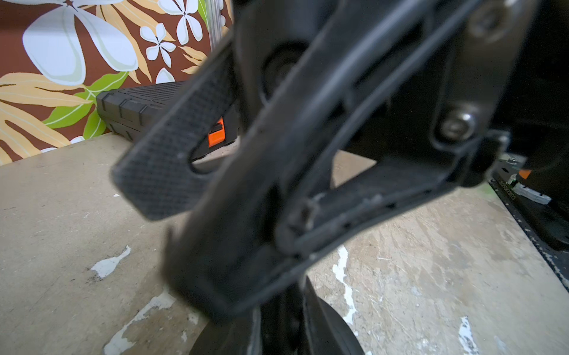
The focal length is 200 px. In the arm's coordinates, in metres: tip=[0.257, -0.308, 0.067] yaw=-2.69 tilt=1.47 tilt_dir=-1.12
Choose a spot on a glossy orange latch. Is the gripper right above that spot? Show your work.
Glossy orange latch: at (216, 137)
Where the gripper would land: (280, 351)
Offset right in the picture ~ -0.116 m
Offset up in the picture ~ 0.276 m
Picture right, in the arm's axes = (cos(yaw), sin(yaw)) = (cos(-2.69), sin(-2.69)) = (-0.900, -0.436)
Picture up, in the arm's axes = (-sin(yaw), cos(yaw)) = (0.436, -0.900)
Move = offset right * picture right + offset up * picture up = -0.116 * (-0.900, -0.436) + 0.276 * (0.436, -0.900) = (0.225, -0.198) m
Target = tip + move = (0.257, -0.308) + (0.225, -0.198) = (0.482, -0.506) m
Length of the move = sqrt(0.225**2 + (-0.198)**2) = 0.300 m
Lined up (within 0.02 m)? 0.300 >= 0.02, so no
